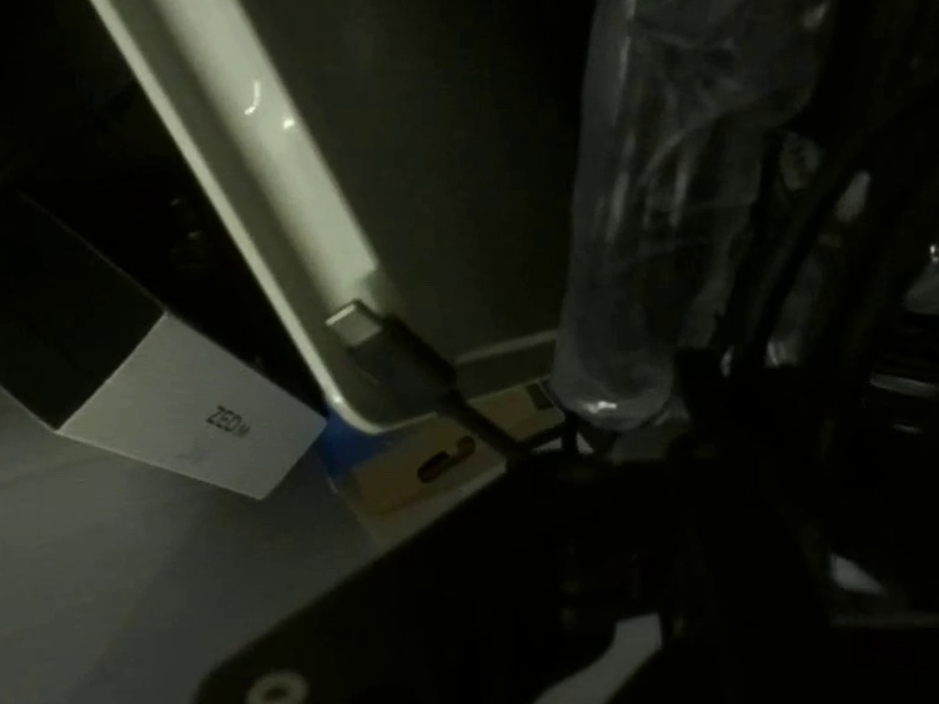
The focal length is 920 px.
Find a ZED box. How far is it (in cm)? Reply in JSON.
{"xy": [192, 410], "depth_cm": 30.3}
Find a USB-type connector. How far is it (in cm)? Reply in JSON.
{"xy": [398, 360], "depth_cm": 16.7}
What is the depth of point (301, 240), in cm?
16.5
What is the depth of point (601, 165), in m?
0.150
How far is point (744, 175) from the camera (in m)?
0.145
